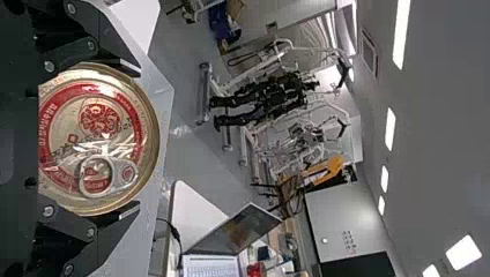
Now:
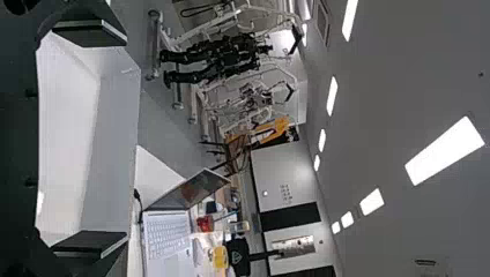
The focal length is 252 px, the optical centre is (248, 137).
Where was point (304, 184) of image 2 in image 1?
[369, 229]
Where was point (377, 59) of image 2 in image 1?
[440, 83]
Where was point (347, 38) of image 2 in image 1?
[399, 66]
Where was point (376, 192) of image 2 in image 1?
[466, 239]
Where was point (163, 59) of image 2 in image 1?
[213, 105]
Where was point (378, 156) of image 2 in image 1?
[461, 194]
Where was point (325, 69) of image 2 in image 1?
[377, 102]
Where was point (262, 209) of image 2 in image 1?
[323, 259]
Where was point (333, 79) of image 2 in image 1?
[389, 110]
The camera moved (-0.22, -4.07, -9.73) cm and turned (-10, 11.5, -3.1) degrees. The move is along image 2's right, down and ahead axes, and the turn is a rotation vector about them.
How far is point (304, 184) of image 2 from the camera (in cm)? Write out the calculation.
Same point in image 1: (369, 229)
Lens distortion: small
Corrected for the turn = (369, 229) rotated by (10, -11.5, 3.1) degrees = (304, 182)
Parallax in y = 182 - 184 = -2 px, too small to triangulate
Depth by eye ≈ 759.4 cm
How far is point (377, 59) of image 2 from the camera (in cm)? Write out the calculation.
Same point in image 1: (440, 83)
Lens distortion: small
Corrected for the turn = (440, 83) rotated by (10, -11.5, 3.1) degrees = (380, 53)
Parallax in y = 53 - 59 = -6 px, too small to triangulate
Depth by eye ≈ 331.0 cm
